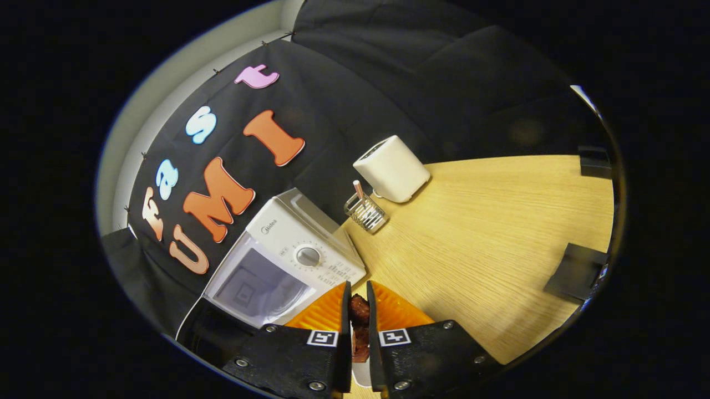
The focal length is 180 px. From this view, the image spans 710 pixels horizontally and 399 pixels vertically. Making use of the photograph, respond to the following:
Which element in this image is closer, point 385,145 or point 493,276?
point 493,276

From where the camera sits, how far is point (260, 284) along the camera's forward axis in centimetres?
48.4

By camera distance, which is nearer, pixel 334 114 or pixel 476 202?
pixel 476 202

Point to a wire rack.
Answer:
(366, 213)

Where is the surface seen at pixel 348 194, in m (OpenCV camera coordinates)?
(-0.037, -0.046, 0.758)

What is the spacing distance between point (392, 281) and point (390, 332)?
0.22 metres

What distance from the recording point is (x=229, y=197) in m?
0.64

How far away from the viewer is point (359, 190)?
0.40 metres

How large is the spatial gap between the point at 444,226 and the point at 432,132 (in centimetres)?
67.2

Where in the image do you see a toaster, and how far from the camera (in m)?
(392,168), 0.399 m

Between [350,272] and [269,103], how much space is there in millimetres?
837

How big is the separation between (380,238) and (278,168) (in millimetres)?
533

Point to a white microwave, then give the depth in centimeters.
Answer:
(288, 260), 27.5 centimeters

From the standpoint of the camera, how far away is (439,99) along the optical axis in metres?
0.57

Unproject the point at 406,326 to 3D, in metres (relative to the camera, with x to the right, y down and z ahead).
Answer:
(0.027, 0.074, 0.070)

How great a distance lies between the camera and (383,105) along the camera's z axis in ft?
2.41

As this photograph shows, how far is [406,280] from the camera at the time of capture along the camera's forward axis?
0.24 m

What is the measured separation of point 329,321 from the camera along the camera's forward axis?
0.07m

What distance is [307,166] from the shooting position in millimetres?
704

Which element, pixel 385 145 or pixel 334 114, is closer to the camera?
pixel 385 145
